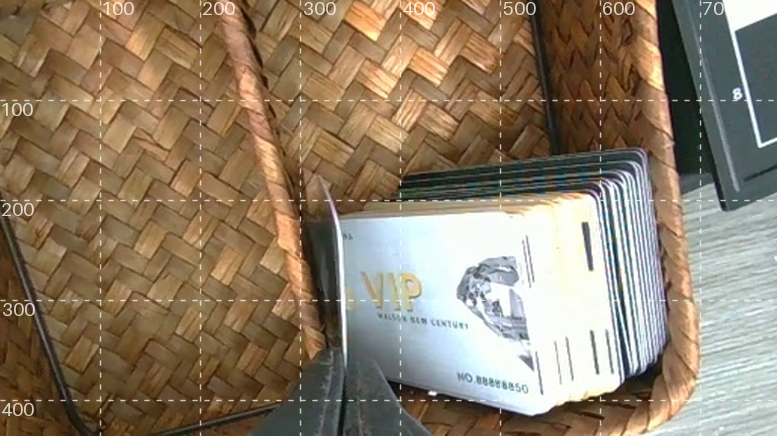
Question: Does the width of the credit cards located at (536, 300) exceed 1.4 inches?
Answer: yes

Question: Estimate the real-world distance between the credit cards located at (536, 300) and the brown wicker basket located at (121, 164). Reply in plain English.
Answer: It comes to 5.8 inches.

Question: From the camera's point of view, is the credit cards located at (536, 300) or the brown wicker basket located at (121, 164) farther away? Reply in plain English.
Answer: The brown wicker basket, by depth.

